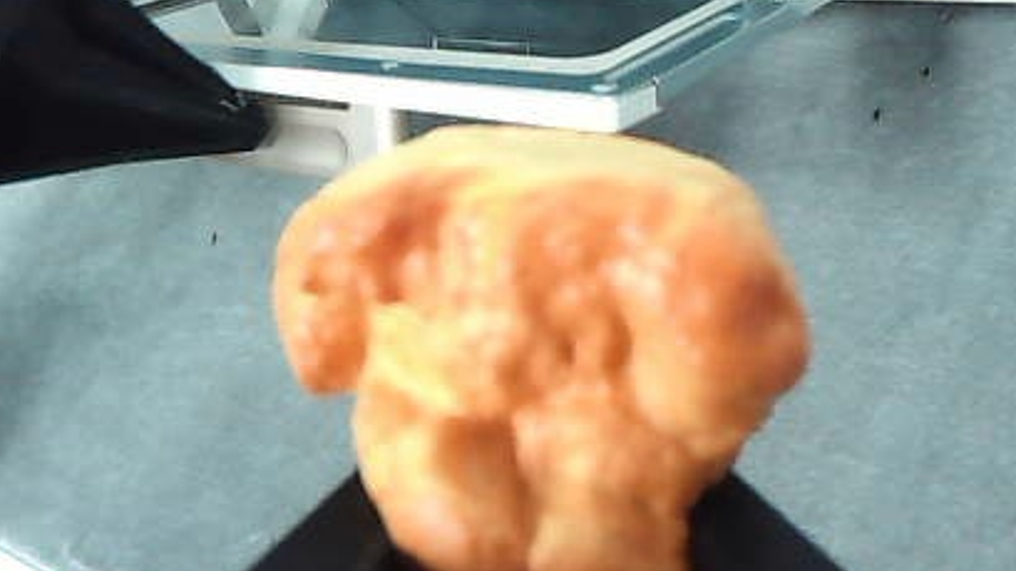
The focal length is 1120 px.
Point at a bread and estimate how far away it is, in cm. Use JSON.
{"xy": [545, 361], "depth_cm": 8.7}
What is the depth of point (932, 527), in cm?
32.1
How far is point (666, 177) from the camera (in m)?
0.095
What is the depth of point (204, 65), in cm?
39.4
